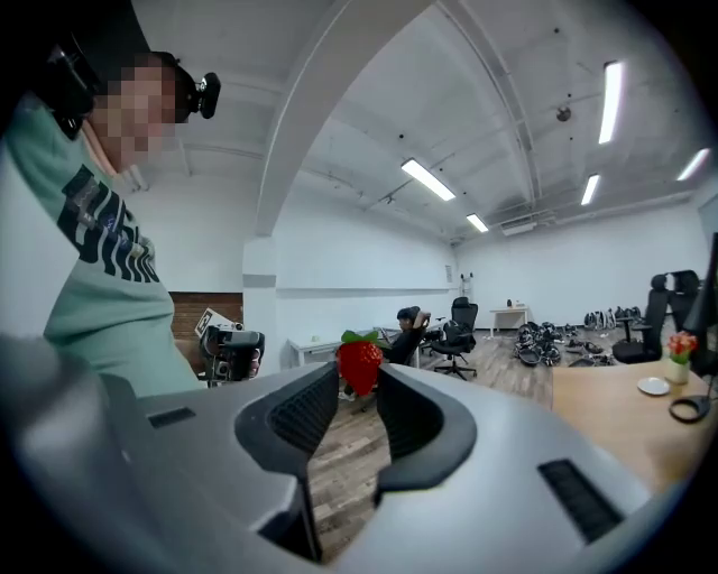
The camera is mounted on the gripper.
What's the distance from my viewpoint to the spot at (421, 228)? Reply in plain English.
Along the camera's viewing axis, the spot at (421, 228) is 4.34 metres out.
closest to cam between the spot at (475, 209) and the spot at (218, 338)? Reply in plain English.
Comparing the spot at (475, 209) with the spot at (218, 338), the nearer to the camera is the spot at (218, 338).
Which one is more in the foreground, the spot at (397, 287) or the spot at (340, 221)? Reply in plain English.
The nearer to the camera, of the spot at (397, 287) and the spot at (340, 221), is the spot at (340, 221).
Estimate the real-world distance between the spot at (313, 169) and the spot at (218, 338). Reply in plain English.
The estimated distance from the spot at (218, 338) to the spot at (313, 169) is 2.71 metres.
